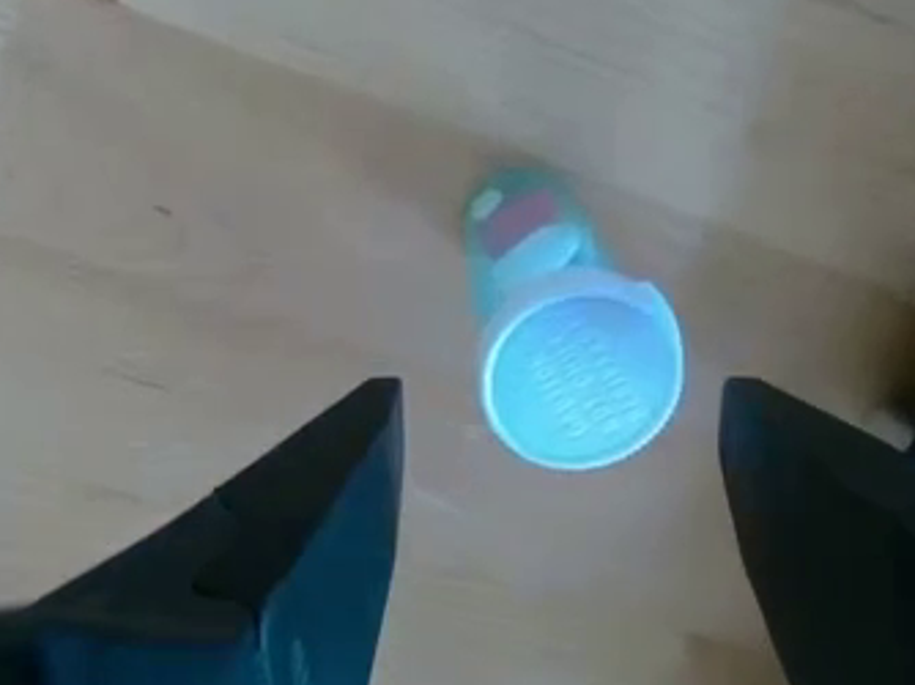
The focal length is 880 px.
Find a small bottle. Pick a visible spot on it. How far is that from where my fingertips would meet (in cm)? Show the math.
Where the fingertips would meet: at (579, 401), depth ≈ 10.9 cm
Small bottle: at (582, 330), depth ≈ 10.2 cm
Forward = object depth - fingertip depth = 10.2 - 10.9 = -0.7 cm
Right of the fingertips ≈ 0.0 cm
Down from the fingertips ≈ -0.9 cm
Distance = √(forward² + right² + down²) = √((-0.7)² + 0.0² + (-0.9)²) = 1.1 cm
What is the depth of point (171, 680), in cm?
4.2
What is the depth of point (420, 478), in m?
0.18
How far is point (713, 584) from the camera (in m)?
0.20
